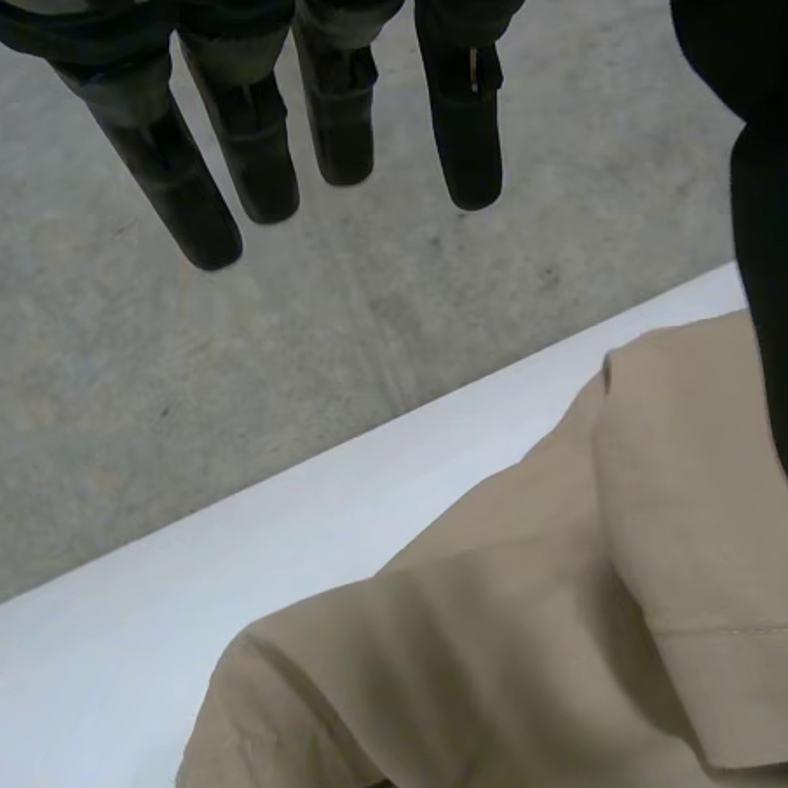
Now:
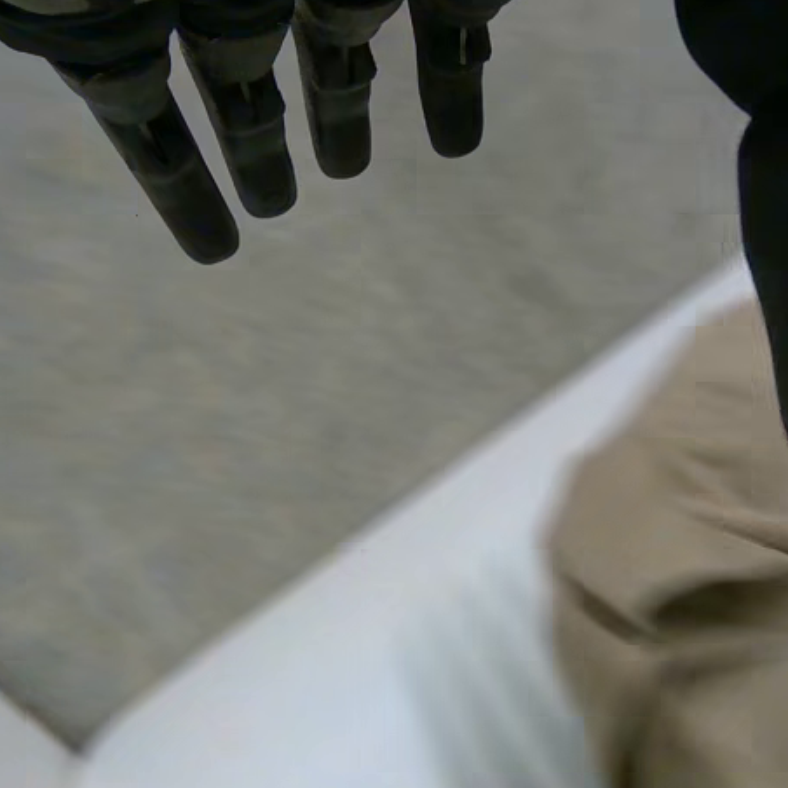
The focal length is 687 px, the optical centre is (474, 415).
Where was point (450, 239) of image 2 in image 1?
[308, 252]
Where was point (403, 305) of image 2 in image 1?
[251, 305]
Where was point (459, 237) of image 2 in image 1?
[317, 252]
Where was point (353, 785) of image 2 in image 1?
[55, 742]
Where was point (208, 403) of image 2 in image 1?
[30, 363]
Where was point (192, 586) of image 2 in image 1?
out of view
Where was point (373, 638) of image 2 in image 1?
[138, 614]
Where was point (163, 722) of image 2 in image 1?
out of view
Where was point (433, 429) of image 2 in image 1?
[263, 432]
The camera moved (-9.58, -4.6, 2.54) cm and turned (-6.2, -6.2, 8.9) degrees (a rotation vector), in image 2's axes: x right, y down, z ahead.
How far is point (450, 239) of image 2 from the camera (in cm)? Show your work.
Same point in image 1: (308, 252)
Lens distortion: small
With the camera's turn undone = (308, 252) rotated by (6.2, 6.2, -8.9) degrees = (352, 198)
Shift in x = 352 − 450 = -98 px
Pixels from centre = 352 − 474 = -122 px
Depth = (focal length × move right − pixels from centre × move ahead) / shift = (687 × (-9.58) − (-122) × 2.54) / (-98) = (-6581.46 − (-309.88)) / (-98) = -6271.58 / (-98) = 64.0 cm
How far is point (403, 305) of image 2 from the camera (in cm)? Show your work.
Same point in image 1: (251, 305)
Lens distortion: small
With the camera's turn undone = (251, 305) rotated by (6.2, 6.2, -8.9) degrees = (307, 262)
Shift in x = 307 − 403 = -96 px
Pixels from centre = 307 − 474 = -167 px
Depth = (focal length × move right − pixels from centre × move ahead) / shift = (687 × (-9.58) − (-167) × 2.54) / (-96) = (-6581.46 − (-424.18)) / (-96) = -6157.28 / (-96) = 64.1 cm
